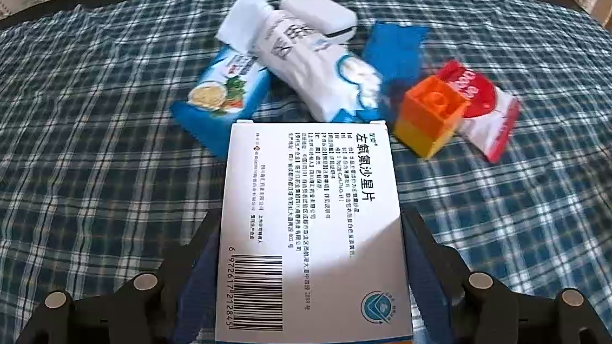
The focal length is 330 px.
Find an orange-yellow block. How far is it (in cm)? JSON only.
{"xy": [432, 110], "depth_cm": 19.5}
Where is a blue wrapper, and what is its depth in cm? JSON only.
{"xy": [227, 93], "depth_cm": 22.5}
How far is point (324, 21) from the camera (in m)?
0.280
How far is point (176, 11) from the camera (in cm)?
34.3
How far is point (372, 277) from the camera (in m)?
0.099
